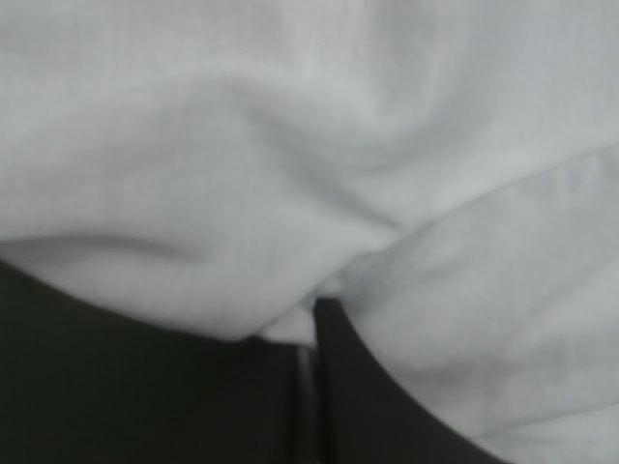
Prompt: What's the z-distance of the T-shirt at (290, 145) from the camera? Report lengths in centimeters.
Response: Estimated at 9.9cm.

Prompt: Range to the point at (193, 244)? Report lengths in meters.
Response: Approximately 0.098m.

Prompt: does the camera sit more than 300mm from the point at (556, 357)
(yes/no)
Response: No

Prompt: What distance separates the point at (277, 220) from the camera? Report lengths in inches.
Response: It's about 4.0in away.

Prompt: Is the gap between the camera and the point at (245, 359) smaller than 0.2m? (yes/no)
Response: Yes

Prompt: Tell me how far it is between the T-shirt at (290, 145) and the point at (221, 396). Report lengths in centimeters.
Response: ~5.0cm

